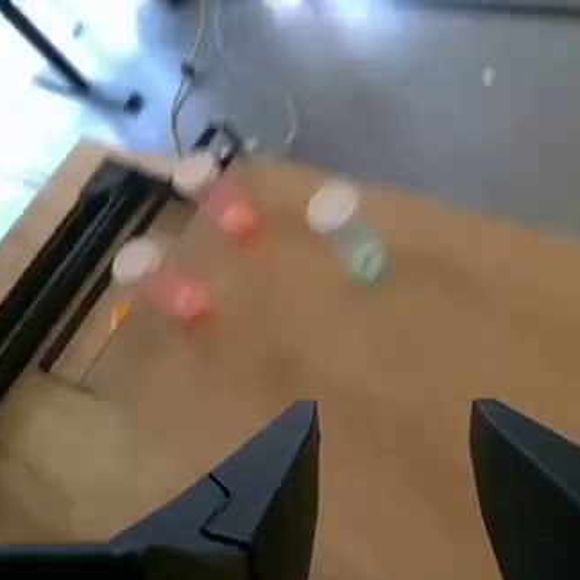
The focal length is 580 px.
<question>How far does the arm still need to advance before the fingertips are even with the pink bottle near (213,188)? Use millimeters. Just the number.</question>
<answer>259</answer>
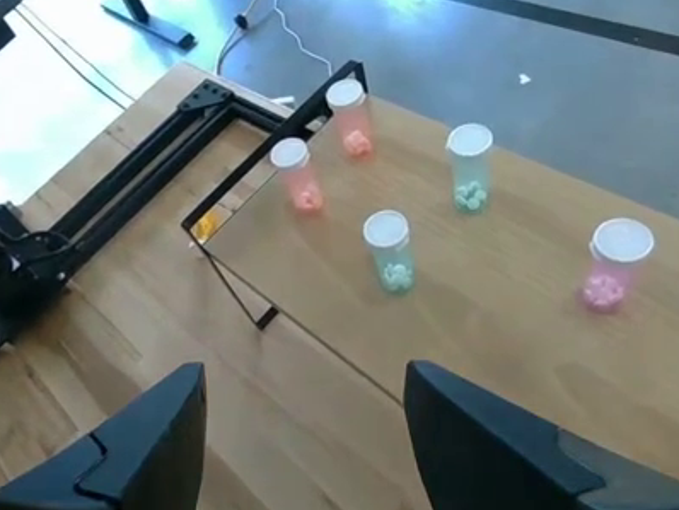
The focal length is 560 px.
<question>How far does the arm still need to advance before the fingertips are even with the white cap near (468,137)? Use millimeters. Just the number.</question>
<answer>259</answer>
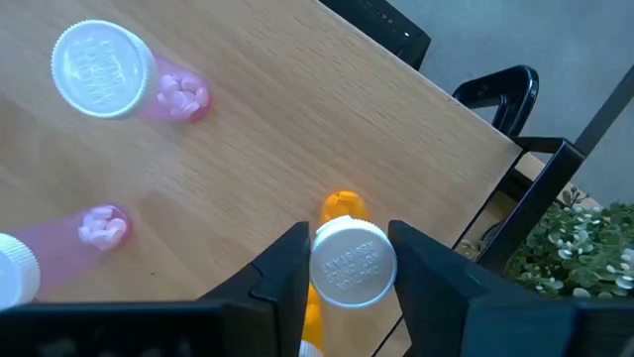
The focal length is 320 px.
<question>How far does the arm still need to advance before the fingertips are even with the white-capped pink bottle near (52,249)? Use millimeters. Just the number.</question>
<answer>38</answer>
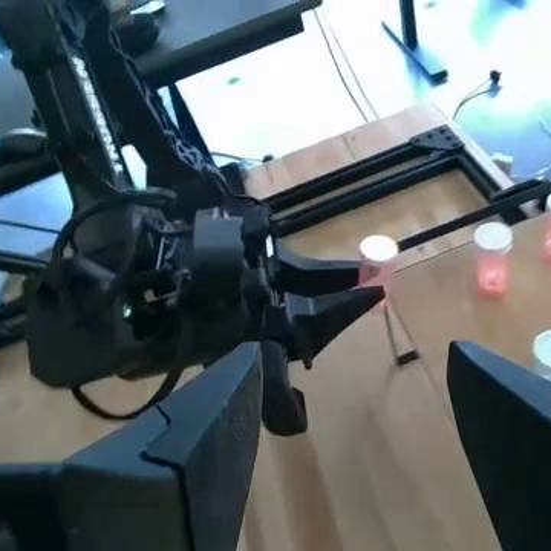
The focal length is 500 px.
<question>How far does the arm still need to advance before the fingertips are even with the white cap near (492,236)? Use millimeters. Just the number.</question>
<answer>254</answer>
